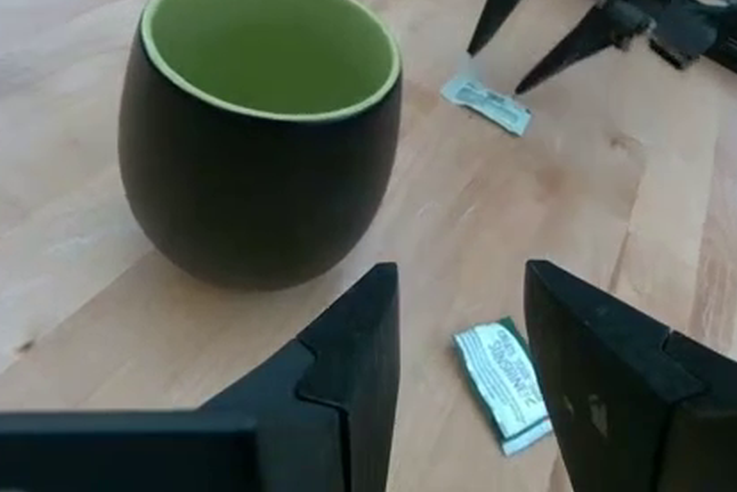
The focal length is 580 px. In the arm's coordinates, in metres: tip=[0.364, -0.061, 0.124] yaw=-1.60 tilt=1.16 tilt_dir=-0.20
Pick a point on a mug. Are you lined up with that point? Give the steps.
Mug: at (267, 120)
Where the gripper would land if it went straight down: (302, 488)
Offset right in the picture ≈ -0.042 m
Offset up in the picture ≈ 0.066 m
Picture right, in the arm's axes = (cos(yaw), sin(yaw)) = (cos(-1.60), sin(-1.60)) = (-0.029, -1.000)
Picture up, in the arm's axes = (-sin(yaw), cos(yaw)) = (1.000, -0.029)
Move = offset right × picture right + offset up × picture up = -0.042 × (-0.029, -1.000) + 0.066 × (1.000, -0.029) = (0.067, 0.040) m
New position = tip + move = (0.364, -0.061) + (0.067, 0.040) = (0.431, -0.021) m
Distance to move = √(0.067² + 0.040²) = 0.078 m
Lined up (within 0.02 m)? 0.078 ≥ 0.02, so no
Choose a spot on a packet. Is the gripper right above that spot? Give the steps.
Packet: at (506, 377)
Where the gripper would land if it went straight down: (302, 488)
Offset right in the picture ≈ 0.082 m
Offset up in the picture ≈ 0.051 m
Picture right, in the arm's axes = (cos(yaw), sin(yaw)) = (cos(-1.60), sin(-1.60)) = (-0.029, -1.000)
Picture up, in the arm's axes = (-sin(yaw), cos(yaw)) = (1.000, -0.029)
Move = offset right × picture right + offset up × picture up = 0.082 × (-0.029, -1.000) + 0.051 × (1.000, -0.029) = (0.049, -0.083) m
New position = tip + move = (0.364, -0.061) + (0.049, -0.083) = (0.413, -0.144) m
Distance to move = √(0.049² + (-0.083)²) = 0.096 m
Lined up (within 0.02 m)? 0.096 ≥ 0.02, so no
